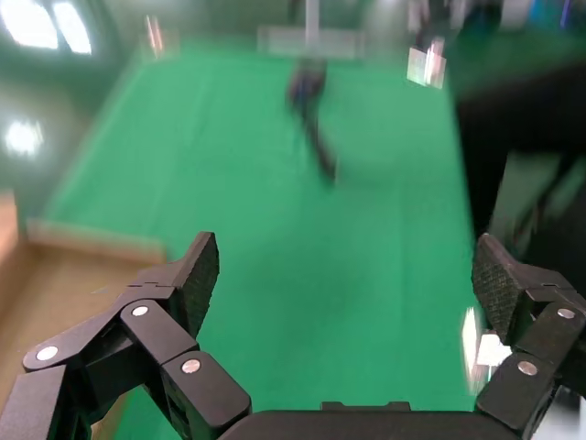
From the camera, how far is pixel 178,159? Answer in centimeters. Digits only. 62.3
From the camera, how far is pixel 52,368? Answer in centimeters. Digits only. 8.9
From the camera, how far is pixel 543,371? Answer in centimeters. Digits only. 7.9
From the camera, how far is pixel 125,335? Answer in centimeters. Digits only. 10.6
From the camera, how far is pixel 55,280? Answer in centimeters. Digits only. 48.5
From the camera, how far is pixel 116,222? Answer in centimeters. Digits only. 55.2
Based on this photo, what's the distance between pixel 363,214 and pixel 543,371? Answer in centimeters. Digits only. 48.1
